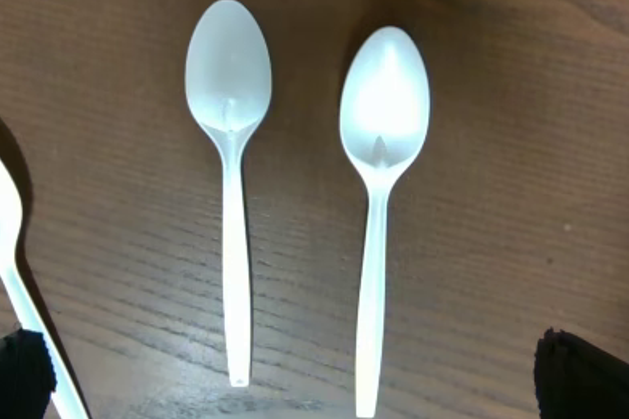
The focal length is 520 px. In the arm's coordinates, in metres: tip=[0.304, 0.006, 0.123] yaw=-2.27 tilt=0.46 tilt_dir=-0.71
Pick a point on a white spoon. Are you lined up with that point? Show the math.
White spoon: at (227, 55)
Spot straight below the gripper: (280, 252)
Offset right in the picture ≈ -0.024 m
Offset up in the picture ≈ 0.086 m
Picture right, in the arm's axes = (cos(yaw), sin(yaw)) = (cos(-2.27), sin(-2.27)) = (-0.644, -0.765)
Picture up, in the arm's axes = (-sin(yaw), cos(yaw)) = (0.765, -0.644)
Move = offset right · picture right + offset up · picture up = -0.024 · (-0.644, -0.765) + 0.086 · (0.765, -0.644) = (0.081, -0.037) m
New position = tip + move = (0.304, 0.006) + (0.081, -0.037) = (0.385, -0.031) m
Length of the move = √(0.081² + (-0.037)²) = 0.089 m
Lined up (within 0.02 m)? 0.089 ≥ 0.02, so no
